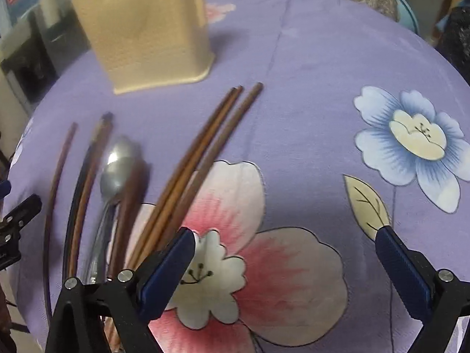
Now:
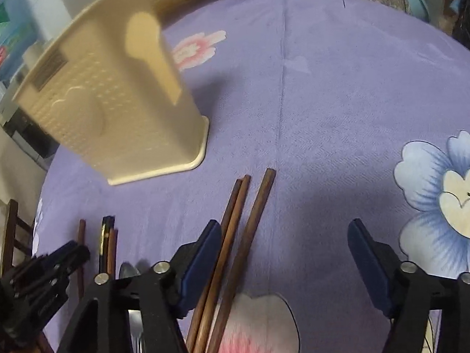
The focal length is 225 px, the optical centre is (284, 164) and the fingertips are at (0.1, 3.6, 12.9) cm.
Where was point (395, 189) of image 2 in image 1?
[353, 110]
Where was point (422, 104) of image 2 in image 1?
[384, 69]
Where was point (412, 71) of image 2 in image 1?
[381, 50]
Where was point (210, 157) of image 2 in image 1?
[211, 77]
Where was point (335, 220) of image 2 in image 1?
[304, 119]
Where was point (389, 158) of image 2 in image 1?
[351, 92]
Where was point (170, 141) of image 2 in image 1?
[189, 51]
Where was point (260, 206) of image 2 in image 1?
[247, 105]
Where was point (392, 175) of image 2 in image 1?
[352, 101]
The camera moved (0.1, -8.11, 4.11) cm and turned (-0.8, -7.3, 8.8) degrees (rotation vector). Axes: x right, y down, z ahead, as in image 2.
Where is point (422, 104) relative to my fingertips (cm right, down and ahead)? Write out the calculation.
Same point in image 1: (384, 69)
Lens distortion: too large to triangulate
Depth by eye: about 17.8 cm
Right of the camera: about 13.0 cm
Down from the camera: about -5.7 cm
From the fingertips = (right, down, depth) - fingertips = (13.0, -5.7, 17.8) - (0.1, 3.6, 12.9) = (12.9, -9.3, 4.9) cm
Between the fingers? no
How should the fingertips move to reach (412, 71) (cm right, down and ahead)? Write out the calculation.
Same point in image 1: (381, 50)
Lens distortion: too large to triangulate
Depth by eye: about 20.4 cm
Right of the camera: about 14.1 cm
Down from the camera: about -10.3 cm
From the fingertips = (right, down, depth) - fingertips = (14.1, -10.3, 20.4) - (0.1, 3.6, 12.9) = (14.0, -13.9, 7.5) cm
Between the fingers? no
